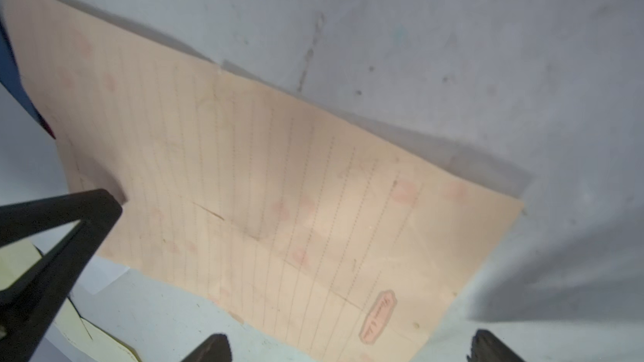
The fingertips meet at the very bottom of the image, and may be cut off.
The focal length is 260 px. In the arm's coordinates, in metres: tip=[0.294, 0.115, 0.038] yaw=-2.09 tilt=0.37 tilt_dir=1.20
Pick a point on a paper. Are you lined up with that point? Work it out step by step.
Paper: pixel (286, 216)
Spot straight below the gripper: (370, 289)
Offset right in the picture: about -0.041 m
Offset up in the picture: about 0.029 m
Picture right, in the arm's axes = (cos(yaw), sin(yaw)) = (cos(-2.09), sin(-2.09)) = (-0.496, -0.868)
Picture up, in the arm's axes = (-sin(yaw), cos(yaw)) = (0.868, -0.496)
Move = offset right * picture right + offset up * picture up = -0.041 * (-0.496, -0.868) + 0.029 * (0.868, -0.496) = (0.046, 0.021) m
Goal = tip + move = (0.294, 0.115) + (0.046, 0.021) = (0.340, 0.136) m
Distance to move = sqrt(0.046^2 + 0.021^2) = 0.051 m
Lined up (within 0.02 m)? 0.051 >= 0.02, so no
